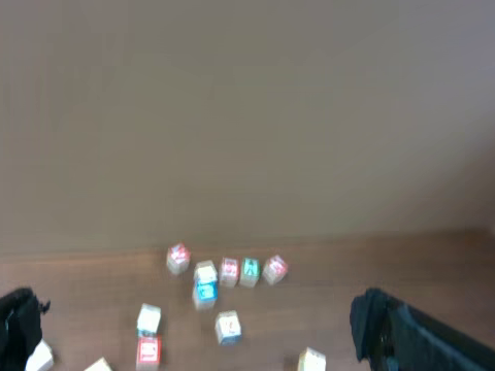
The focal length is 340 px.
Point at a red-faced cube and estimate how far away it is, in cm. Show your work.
Location: (229, 268)
Edges: (229, 259), (229, 285)
Size in pixels = 285 − 259 = 26 px
Actual size ≈ 4.7 cm
Distance = focal length × actual size / size in pixels = 340 × 4.7 / 26 = 61.5 cm
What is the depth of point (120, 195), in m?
0.50
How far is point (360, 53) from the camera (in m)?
0.41
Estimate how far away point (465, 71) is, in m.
0.47
